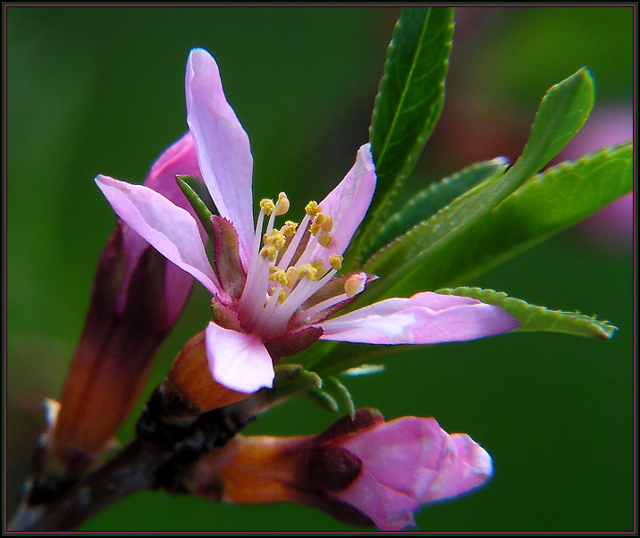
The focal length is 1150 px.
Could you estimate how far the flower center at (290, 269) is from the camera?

0.065 m

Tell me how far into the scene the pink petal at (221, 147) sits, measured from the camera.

0.065 m

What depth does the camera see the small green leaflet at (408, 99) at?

0.066 m

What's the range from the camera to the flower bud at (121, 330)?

0.069 m

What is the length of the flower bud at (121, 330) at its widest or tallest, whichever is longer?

0.022 m

